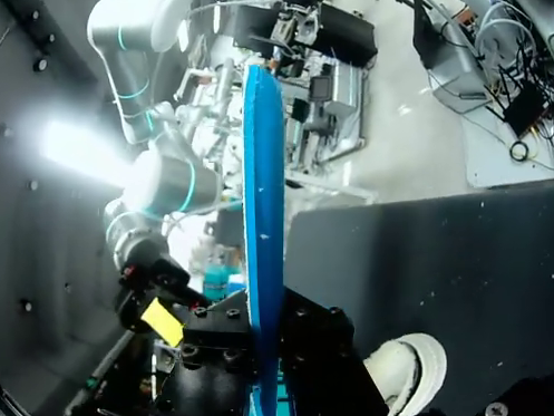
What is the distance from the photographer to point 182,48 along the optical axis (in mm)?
3727

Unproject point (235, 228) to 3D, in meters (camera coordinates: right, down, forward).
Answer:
(-0.397, 0.194, 2.245)

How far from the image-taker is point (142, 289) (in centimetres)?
22.9

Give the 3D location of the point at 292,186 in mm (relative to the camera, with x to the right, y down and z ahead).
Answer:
(93, -125, 1395)

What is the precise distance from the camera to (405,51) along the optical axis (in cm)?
121.7

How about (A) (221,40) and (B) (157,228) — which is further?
(A) (221,40)

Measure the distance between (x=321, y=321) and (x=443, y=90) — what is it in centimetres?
95.0

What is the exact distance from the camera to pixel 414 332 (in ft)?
0.65

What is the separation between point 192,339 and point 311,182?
1.36m

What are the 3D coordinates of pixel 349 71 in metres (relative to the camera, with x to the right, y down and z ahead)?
(0.634, -1.174, 1.725)

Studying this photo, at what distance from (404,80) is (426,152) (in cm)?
60.0

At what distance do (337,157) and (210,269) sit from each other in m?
1.56

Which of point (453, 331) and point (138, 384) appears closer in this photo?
point (453, 331)

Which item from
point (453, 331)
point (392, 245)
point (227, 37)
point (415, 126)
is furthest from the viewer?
point (227, 37)

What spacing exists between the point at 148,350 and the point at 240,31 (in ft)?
20.51

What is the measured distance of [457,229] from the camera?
180mm

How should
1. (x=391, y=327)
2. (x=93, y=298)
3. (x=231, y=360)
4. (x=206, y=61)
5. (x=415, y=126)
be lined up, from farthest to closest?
(x=206, y=61) → (x=93, y=298) → (x=415, y=126) → (x=391, y=327) → (x=231, y=360)

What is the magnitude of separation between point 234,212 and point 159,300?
2114mm

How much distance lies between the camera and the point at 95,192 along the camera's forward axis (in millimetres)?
3252

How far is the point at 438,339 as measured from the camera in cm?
16.3

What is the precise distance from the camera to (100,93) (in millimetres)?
2344

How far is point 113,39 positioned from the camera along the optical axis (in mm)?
261

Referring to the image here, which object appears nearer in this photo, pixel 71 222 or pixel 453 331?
pixel 453 331
